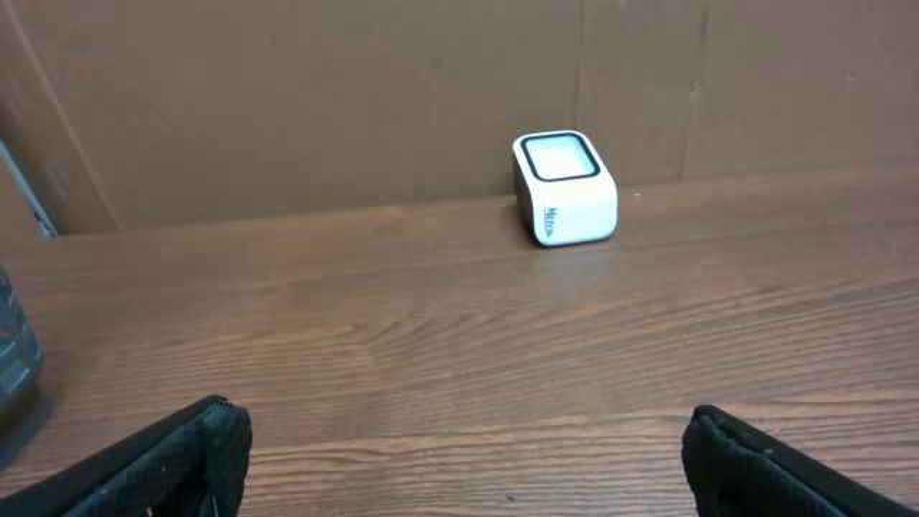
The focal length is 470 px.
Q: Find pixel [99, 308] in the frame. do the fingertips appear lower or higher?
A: In the frame, the fingertips appear lower than pixel [99, 308].
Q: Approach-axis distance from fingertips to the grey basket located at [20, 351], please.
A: About 175 mm, forward only.
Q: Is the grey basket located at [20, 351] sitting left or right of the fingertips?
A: Left, no doubt.
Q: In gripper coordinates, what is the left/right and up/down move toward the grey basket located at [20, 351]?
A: Move 291 mm left and 116 mm down.
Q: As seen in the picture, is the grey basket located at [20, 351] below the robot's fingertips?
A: No.
